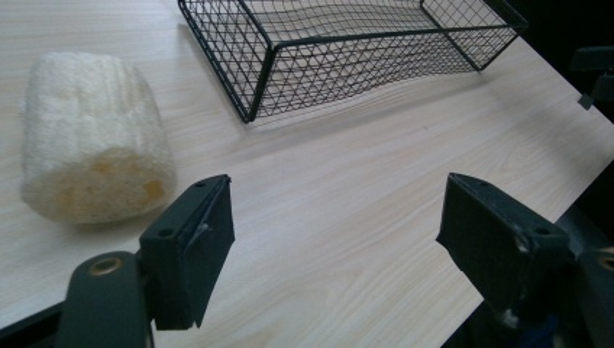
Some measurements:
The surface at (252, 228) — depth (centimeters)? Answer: 20.7
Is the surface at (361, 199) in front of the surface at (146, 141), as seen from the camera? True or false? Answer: false
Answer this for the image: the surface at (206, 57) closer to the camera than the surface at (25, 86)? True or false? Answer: false
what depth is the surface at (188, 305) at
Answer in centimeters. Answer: 6.8
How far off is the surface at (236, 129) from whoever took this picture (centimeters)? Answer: 24.3
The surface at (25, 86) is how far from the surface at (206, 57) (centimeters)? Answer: 12.7
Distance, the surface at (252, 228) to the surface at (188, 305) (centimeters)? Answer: 14.0
